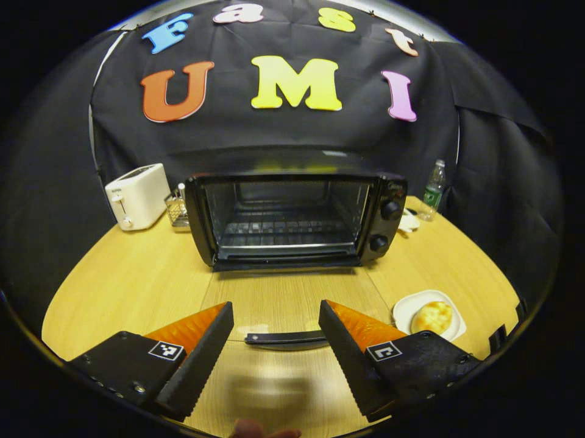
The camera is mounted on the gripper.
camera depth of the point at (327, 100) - 57.3 cm
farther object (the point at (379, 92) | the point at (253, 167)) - the point at (379, 92)
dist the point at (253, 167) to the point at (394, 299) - 30.9 cm
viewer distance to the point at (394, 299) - 25.1 cm
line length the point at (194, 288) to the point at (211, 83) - 73.2 cm
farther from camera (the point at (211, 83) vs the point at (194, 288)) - the point at (211, 83)
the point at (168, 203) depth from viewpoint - 40.7 cm
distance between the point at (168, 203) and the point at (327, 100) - 64.1 cm
